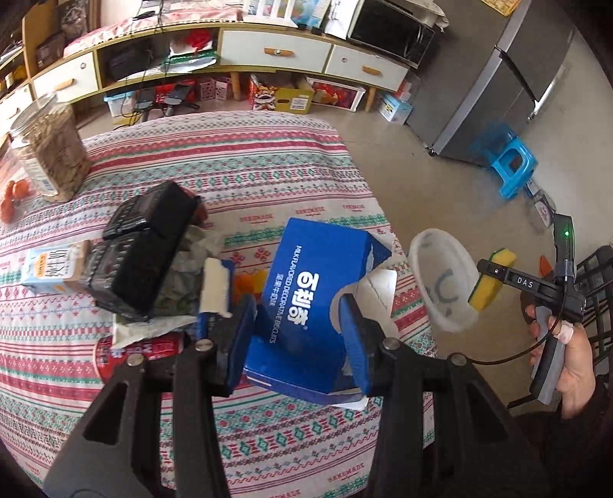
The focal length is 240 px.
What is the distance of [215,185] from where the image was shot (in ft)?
0.940

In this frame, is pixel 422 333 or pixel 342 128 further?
pixel 342 128

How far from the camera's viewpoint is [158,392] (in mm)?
60

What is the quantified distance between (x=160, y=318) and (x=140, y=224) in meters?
0.073

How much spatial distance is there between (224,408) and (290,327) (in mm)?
135

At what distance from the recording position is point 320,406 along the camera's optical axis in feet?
0.601

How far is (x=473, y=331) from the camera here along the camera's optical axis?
2.099 ft

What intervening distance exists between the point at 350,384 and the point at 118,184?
34.1 centimetres

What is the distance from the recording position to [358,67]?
89.1 centimetres

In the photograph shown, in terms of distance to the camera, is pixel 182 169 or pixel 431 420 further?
pixel 182 169

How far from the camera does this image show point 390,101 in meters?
1.173

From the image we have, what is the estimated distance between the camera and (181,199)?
0.167 m

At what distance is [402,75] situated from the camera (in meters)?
0.948

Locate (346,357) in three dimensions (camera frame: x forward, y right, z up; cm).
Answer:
(10.2, 2.4, -5.6)

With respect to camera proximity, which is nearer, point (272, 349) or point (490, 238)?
point (272, 349)

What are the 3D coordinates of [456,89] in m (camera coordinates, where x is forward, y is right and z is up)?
(0.836, 0.845, 0.805)

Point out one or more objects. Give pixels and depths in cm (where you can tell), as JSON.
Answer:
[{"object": "milk carton", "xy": [54, 264]}, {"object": "black tray", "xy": [141, 248], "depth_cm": 13.1}, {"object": "striped cloth", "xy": [248, 179], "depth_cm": 30.3}, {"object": "red can", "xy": [153, 350], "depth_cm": 13.7}, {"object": "blue biscuit box", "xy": [310, 302], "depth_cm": 11.4}, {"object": "sponge", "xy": [488, 285], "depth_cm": 23.5}]

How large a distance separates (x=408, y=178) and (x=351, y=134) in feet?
1.105
